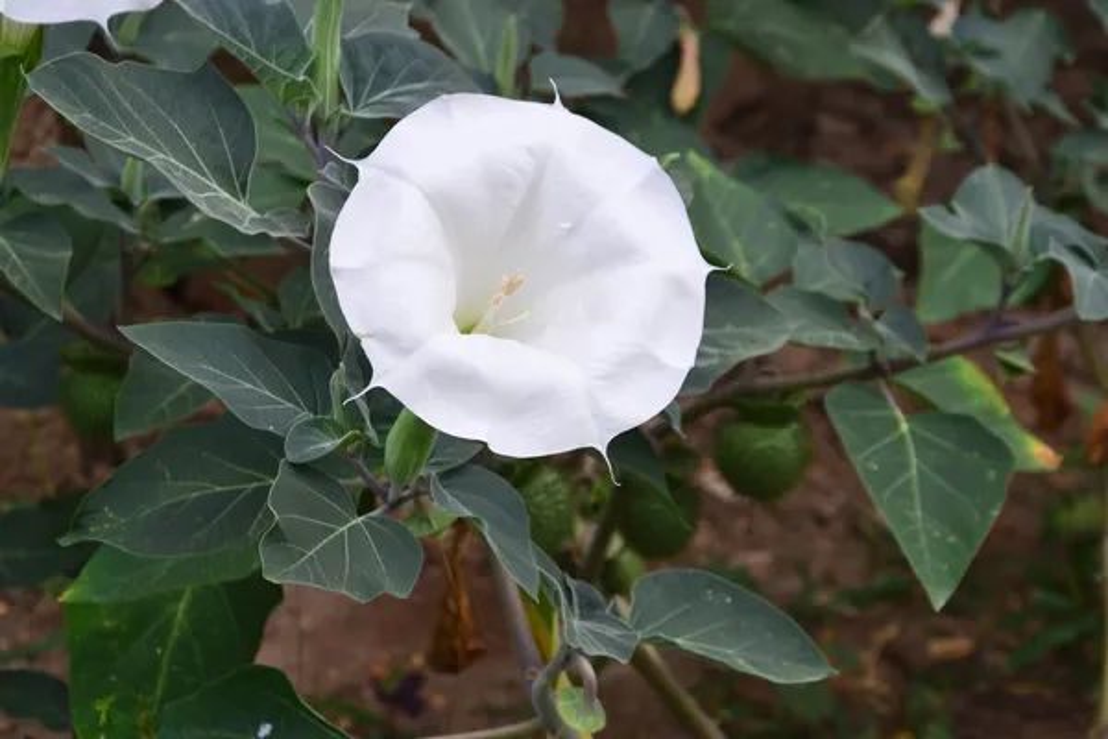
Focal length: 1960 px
### Give me the depth of the white datura flower at <519, 276>. In millimeters, please. Digits only.
606

### Compute the depth of the green fruit at <763, 457> in camera coordinates. In millimeters, please. Digits only.
822

### Is it the plant stem at <874, 372> or the point at <477, 381> that's closer to the camera?
point at <477, 381>

### What is the true 3D distance from the white datura flower at <519, 276> to the point at <477, 381>? In millimeters, please. Digits only.
64

